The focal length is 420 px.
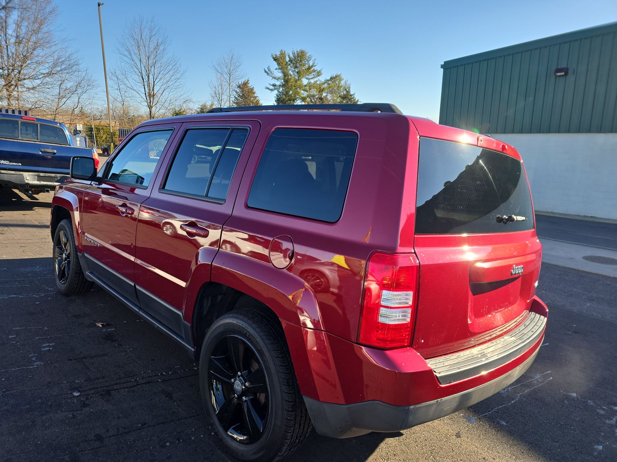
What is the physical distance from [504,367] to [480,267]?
1.78 ft

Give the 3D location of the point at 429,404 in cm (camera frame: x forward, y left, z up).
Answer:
(180, -52, -74)

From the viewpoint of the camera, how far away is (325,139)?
2.12 metres

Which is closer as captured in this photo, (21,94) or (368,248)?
(368,248)

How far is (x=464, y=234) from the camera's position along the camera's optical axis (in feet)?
6.70

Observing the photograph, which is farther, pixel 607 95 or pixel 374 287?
pixel 607 95

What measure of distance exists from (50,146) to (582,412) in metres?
10.5

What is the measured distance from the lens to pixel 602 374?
11.6 ft

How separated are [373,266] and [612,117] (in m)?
19.0

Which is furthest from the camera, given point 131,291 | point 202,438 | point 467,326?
point 131,291

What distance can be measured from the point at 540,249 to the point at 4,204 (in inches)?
469

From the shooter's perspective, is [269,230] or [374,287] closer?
[374,287]

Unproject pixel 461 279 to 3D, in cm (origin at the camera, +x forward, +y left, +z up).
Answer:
(195, -70, -22)

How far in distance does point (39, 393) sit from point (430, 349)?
254cm

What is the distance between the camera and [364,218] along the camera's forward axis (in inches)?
71.3

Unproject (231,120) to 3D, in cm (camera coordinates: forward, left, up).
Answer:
(270, 49, 71)

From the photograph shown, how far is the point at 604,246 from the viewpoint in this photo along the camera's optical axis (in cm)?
993

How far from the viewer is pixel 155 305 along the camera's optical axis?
3.00 m

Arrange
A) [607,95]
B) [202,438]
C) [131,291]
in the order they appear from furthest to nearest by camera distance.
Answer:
[607,95]
[131,291]
[202,438]

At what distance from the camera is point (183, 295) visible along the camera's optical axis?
2.66m

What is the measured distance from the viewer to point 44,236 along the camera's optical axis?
7.34m

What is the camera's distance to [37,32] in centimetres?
2356

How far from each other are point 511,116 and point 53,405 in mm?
21124
